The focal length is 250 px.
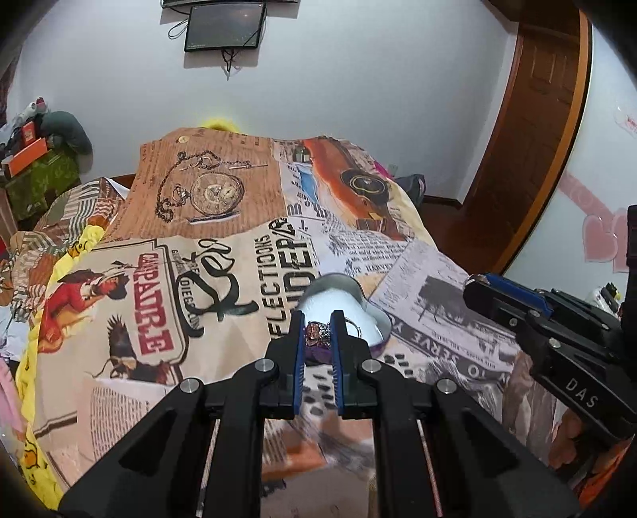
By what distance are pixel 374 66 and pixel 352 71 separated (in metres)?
0.148

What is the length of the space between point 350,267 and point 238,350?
0.603 feet

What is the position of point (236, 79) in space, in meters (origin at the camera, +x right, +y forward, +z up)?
(-0.447, 1.014, 0.965)

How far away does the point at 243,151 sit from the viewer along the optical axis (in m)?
0.641

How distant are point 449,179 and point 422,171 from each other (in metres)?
0.353

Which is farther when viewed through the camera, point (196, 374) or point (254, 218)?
point (254, 218)

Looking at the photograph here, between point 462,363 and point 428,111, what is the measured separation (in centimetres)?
174.6

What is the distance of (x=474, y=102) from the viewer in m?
1.356

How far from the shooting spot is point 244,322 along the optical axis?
23.3 centimetres

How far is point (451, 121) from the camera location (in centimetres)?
146.5

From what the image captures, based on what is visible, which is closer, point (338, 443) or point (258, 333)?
point (338, 443)

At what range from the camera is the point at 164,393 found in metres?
0.163

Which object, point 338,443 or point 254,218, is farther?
point 254,218

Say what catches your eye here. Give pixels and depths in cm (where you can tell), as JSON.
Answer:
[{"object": "patterned newspaper-print bedspread", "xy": [223, 255], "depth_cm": 33.8}, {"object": "wooden door", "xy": [534, 132]}, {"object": "purple heart-shaped tin", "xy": [378, 342], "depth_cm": 21.5}]

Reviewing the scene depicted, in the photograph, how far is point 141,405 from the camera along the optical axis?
141mm

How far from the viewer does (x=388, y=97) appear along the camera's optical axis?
1280 mm

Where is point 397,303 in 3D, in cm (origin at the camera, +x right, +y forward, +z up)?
(9.9, 29.6, -5.9)

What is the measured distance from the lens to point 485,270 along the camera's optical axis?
1.428 m
